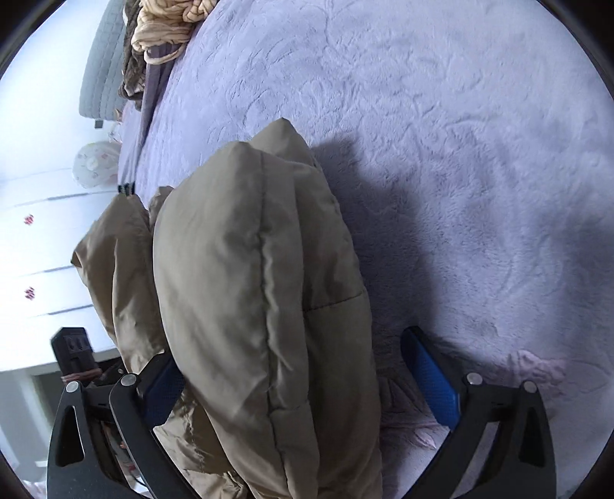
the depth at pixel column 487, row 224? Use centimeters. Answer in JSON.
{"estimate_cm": 7.6}
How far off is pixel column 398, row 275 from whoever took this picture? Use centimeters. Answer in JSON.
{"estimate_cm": 10.8}
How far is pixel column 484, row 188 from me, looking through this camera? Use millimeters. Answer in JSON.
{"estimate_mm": 75}
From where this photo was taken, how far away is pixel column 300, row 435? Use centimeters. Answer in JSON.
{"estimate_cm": 6.8}
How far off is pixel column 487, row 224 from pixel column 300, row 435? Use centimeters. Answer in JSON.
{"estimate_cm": 11.2}
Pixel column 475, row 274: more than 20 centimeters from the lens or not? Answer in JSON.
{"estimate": false}
